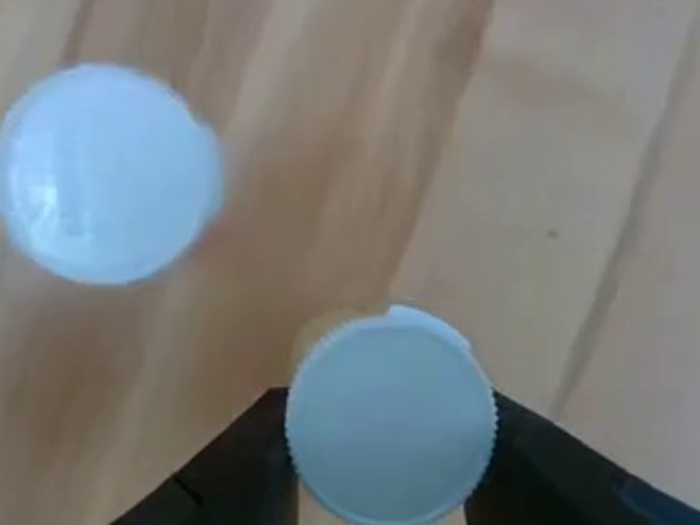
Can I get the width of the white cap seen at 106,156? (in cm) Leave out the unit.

2.6

